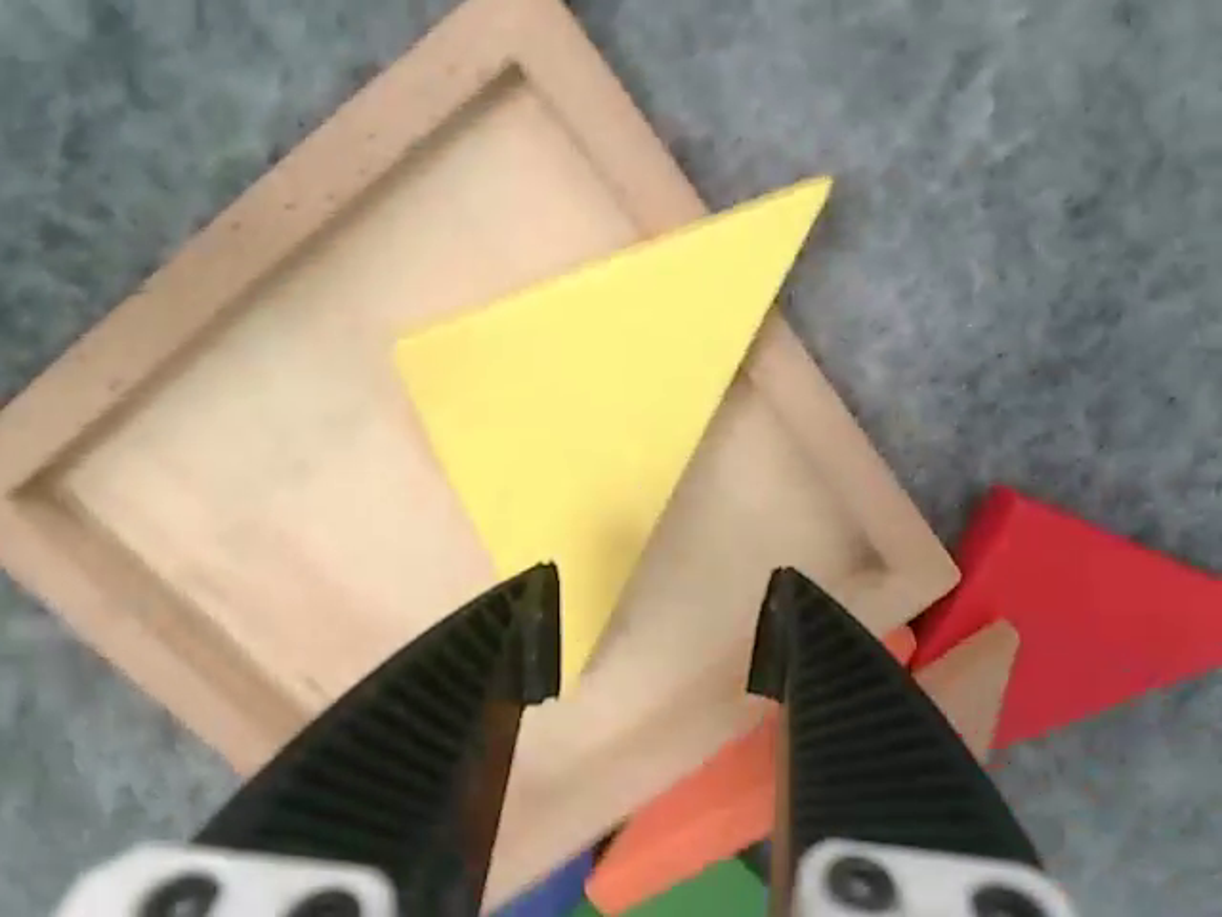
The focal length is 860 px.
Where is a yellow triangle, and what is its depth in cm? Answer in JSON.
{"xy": [594, 383], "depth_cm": 13.3}
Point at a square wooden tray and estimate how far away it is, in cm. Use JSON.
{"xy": [230, 285], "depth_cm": 13.3}
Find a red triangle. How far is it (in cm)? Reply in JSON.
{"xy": [1089, 602], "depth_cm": 15.7}
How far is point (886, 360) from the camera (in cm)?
15.0
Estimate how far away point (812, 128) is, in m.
0.14
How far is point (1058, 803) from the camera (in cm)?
18.4
